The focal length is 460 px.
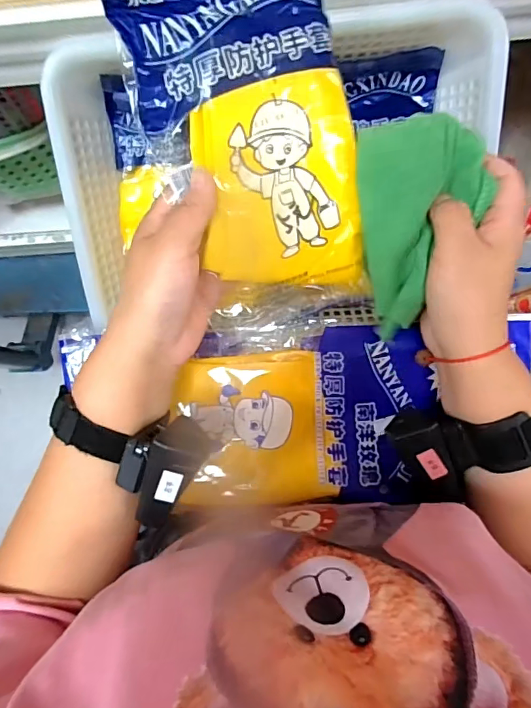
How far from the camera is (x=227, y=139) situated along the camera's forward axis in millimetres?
270

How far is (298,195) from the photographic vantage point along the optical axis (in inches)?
11.50

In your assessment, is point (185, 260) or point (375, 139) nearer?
point (185, 260)

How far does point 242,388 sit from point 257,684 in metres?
0.21

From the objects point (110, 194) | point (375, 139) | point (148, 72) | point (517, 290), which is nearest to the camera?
point (148, 72)

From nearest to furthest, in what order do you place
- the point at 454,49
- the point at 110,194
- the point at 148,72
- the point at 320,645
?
the point at 320,645 < the point at 148,72 < the point at 454,49 < the point at 110,194

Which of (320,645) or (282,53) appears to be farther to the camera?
(282,53)

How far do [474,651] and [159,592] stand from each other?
0.13 metres

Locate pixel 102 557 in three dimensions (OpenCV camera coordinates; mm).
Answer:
(-103, 127, 290)

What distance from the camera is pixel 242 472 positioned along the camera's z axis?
14.50 inches

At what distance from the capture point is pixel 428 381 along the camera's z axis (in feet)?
1.22

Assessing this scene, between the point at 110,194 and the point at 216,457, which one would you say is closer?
the point at 216,457

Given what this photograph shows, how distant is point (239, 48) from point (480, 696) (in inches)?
12.79

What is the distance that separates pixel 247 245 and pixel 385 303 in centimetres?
10.7

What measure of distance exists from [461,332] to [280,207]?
14.3 centimetres

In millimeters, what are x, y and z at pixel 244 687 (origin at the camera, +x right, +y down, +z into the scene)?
(-8, 130, 184)

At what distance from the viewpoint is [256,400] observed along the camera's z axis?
0.37 m

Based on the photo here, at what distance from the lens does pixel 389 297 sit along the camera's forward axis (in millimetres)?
327

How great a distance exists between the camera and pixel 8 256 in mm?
807

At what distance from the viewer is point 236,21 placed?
0.25 metres

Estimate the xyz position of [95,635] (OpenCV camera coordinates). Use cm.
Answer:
(-7.6, 12.5, 20.6)

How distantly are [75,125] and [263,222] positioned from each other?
20.1cm

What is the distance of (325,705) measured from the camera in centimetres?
17.4
